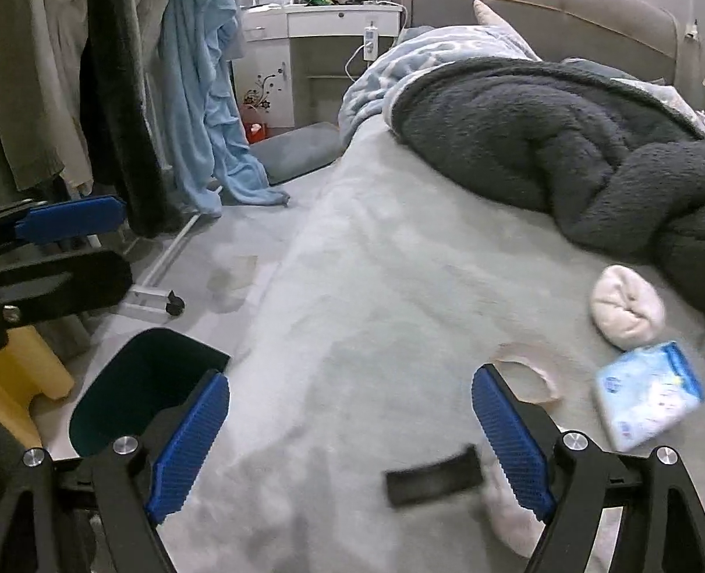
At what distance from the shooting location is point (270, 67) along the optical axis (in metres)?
1.366

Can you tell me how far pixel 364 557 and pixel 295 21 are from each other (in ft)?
5.468

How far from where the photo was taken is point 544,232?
0.334 meters

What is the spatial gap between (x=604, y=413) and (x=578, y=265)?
0.167m

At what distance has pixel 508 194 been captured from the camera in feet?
1.182

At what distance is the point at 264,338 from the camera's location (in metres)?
0.256

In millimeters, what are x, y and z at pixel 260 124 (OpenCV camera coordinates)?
(-437, -763, 1531)

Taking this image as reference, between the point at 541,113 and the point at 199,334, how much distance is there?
2.633 feet

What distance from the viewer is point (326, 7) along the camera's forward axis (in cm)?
115.7

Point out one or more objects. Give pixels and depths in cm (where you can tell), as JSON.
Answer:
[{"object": "blue tissue packet", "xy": [646, 394]}, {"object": "dressing table", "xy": [322, 20], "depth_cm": 119.5}, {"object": "balled white sock", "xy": [627, 307], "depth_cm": 21.4}, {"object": "tape roll", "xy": [528, 375], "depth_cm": 20.9}, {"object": "wheeled rack", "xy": [175, 251], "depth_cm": 102.1}, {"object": "dark teal bin", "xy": [147, 385], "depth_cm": 43.6}]

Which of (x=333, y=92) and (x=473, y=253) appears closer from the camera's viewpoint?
(x=473, y=253)

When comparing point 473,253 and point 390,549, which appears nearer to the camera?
point 390,549

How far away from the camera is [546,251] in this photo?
310mm

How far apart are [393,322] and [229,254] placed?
2.836 ft

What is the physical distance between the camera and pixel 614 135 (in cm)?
30.4

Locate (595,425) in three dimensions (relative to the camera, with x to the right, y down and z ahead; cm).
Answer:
(15.5, 9.0, 17.7)

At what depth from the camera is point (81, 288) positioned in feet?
0.264

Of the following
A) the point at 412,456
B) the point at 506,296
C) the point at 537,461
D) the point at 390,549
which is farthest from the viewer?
the point at 506,296
